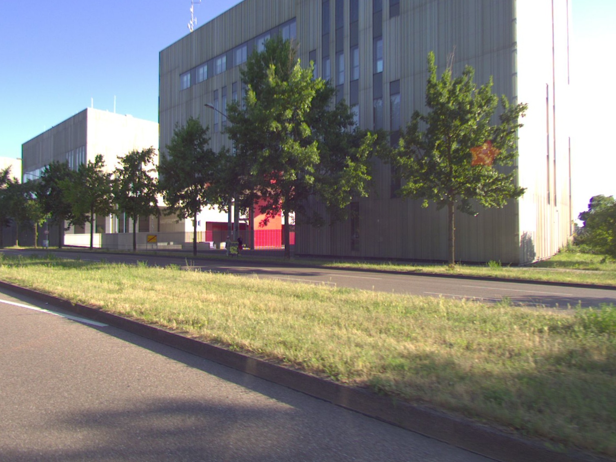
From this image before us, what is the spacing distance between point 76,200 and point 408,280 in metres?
40.0

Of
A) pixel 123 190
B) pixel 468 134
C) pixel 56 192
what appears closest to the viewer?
pixel 468 134

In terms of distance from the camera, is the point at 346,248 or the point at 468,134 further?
the point at 346,248

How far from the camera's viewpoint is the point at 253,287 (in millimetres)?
9485

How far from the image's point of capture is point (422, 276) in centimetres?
1789

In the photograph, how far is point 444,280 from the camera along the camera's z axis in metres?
16.2

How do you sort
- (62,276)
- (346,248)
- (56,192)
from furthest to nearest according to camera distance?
(56,192) → (346,248) → (62,276)

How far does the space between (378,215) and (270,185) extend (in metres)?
9.15

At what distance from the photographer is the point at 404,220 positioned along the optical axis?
90.0ft

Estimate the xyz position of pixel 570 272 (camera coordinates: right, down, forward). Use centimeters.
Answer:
(1145, 176, 1880)

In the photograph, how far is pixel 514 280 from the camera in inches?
615

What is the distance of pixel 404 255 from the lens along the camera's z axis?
2737 centimetres

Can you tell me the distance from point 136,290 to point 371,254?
21.3 m

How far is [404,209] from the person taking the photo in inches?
1081

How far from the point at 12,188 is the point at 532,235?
72.0 metres

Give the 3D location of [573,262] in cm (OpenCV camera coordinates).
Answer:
(1501, 175, 2430)

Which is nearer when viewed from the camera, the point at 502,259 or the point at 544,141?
the point at 502,259

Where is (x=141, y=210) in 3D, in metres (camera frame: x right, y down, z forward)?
(-15.39, -1.84, 36.61)

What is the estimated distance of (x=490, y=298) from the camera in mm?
10598

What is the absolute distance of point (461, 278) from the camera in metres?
16.9

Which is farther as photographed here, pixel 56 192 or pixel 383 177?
pixel 56 192

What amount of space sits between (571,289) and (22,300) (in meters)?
15.6

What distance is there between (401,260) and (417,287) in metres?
14.7
